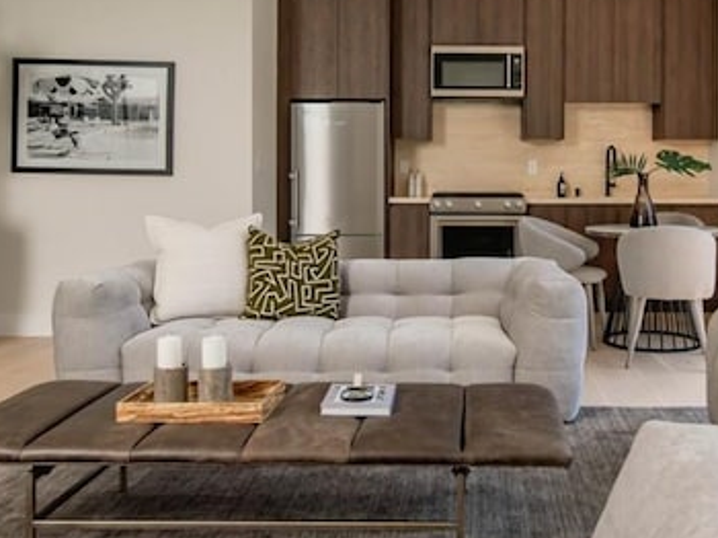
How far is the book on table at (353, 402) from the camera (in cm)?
231.2
